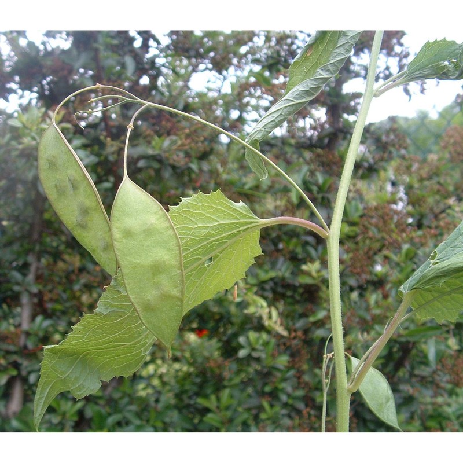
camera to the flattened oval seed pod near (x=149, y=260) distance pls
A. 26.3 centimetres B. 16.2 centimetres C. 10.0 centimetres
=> A.
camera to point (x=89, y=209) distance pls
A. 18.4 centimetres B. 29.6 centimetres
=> B.
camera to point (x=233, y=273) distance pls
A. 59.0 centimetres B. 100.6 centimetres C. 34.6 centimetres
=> C.
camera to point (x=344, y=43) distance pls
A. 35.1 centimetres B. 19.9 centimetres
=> A.
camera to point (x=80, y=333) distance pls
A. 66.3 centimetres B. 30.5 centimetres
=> B.
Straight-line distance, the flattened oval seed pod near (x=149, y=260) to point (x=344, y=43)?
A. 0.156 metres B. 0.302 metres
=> A.
